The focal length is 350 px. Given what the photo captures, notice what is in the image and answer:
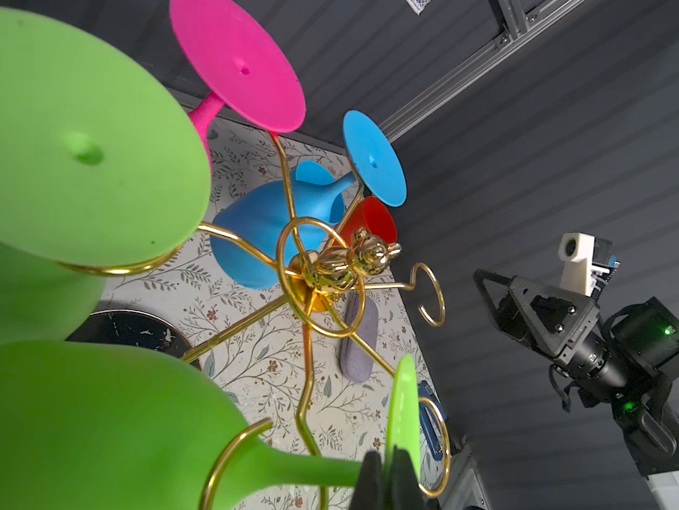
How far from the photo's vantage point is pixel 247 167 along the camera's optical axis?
0.620m

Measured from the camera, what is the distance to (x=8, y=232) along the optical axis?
3.94 inches

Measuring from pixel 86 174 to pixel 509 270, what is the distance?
768 mm

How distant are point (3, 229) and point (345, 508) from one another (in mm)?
534

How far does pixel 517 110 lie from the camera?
71.6 cm

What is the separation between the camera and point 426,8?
1.949 feet

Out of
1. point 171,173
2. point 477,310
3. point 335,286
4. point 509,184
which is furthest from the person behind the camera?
point 477,310

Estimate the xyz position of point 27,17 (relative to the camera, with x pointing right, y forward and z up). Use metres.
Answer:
(-0.093, 0.123, 0.067)

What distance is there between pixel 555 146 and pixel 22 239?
79.8 centimetres

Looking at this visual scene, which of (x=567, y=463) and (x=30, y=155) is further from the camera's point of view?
(x=567, y=463)

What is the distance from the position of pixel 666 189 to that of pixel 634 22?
0.955 ft

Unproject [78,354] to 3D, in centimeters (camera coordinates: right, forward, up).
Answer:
(-9.5, 14.2, -3.5)

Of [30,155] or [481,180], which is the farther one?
[481,180]

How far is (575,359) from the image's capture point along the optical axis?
360 mm

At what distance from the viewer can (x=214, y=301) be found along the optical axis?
19.01 inches

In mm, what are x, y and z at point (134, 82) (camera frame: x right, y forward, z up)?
(-72, 139, 57)

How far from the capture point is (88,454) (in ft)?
0.381

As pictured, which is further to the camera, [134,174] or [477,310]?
[477,310]

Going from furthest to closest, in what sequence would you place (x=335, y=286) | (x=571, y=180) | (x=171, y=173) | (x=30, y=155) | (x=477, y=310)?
1. (x=477, y=310)
2. (x=571, y=180)
3. (x=335, y=286)
4. (x=171, y=173)
5. (x=30, y=155)

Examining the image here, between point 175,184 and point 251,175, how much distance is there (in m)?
0.503

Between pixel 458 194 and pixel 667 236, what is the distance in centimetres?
40.4

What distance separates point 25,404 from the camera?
124 millimetres

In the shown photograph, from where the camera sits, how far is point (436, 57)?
0.720m
